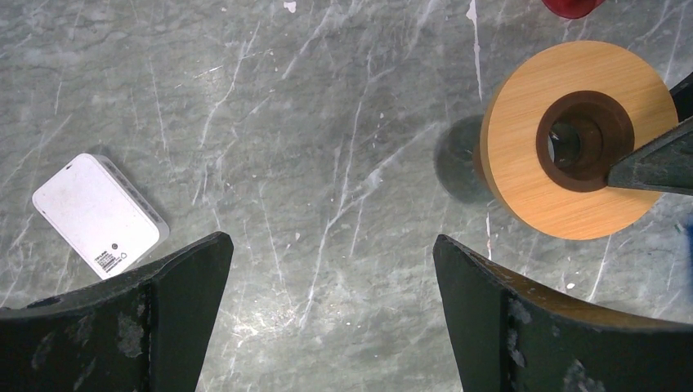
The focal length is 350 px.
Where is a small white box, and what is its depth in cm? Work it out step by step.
Position in the image: (90, 203)
Edge pixels: (60, 170), (139, 258)
Size in the image = sqrt((139 - 60)^2 + (258 - 170)^2) = 118 px
True size ≈ 10.5 cm
Distance = focal length * true size / size in the image = 350 * 10.5 / 118 = 31.1 cm
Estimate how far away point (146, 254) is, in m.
0.339
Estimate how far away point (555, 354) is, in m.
0.063
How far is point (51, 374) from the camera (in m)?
0.060
